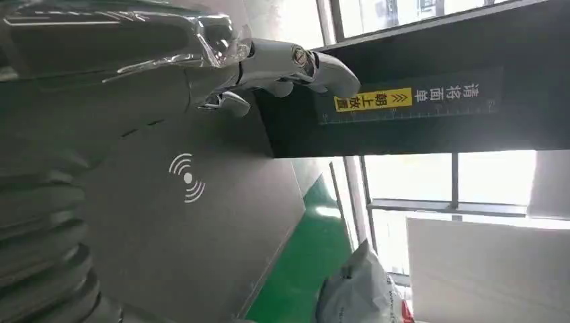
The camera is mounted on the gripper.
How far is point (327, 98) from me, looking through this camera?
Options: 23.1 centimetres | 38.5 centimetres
38.5 centimetres
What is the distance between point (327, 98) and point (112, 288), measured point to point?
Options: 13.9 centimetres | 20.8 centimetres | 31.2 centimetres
31.2 centimetres
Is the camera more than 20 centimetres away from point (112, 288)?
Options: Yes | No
Yes
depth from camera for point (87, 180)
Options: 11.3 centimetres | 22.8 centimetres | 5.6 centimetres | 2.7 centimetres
22.8 centimetres
